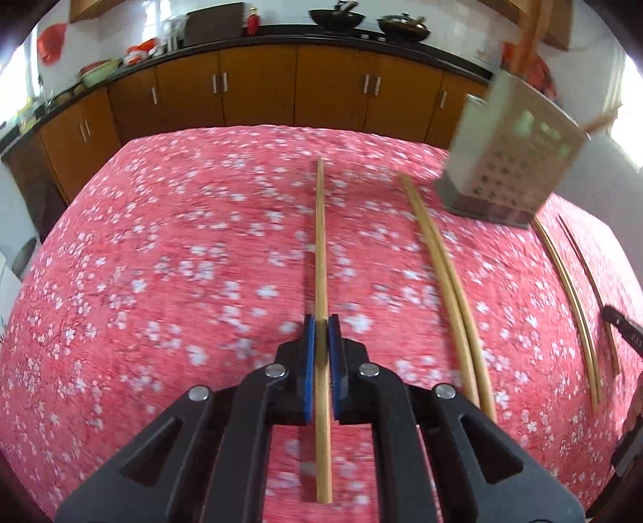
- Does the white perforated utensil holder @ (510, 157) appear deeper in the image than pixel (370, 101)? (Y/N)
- N.
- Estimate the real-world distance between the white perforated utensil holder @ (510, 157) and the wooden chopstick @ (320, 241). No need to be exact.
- 18 cm.
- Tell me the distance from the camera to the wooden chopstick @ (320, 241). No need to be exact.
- 16 cm.
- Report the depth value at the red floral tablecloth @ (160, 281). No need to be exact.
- 14 cm.
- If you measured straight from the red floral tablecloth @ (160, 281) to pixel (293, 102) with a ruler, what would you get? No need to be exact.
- 123 cm.
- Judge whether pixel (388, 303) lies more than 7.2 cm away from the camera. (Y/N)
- Y.
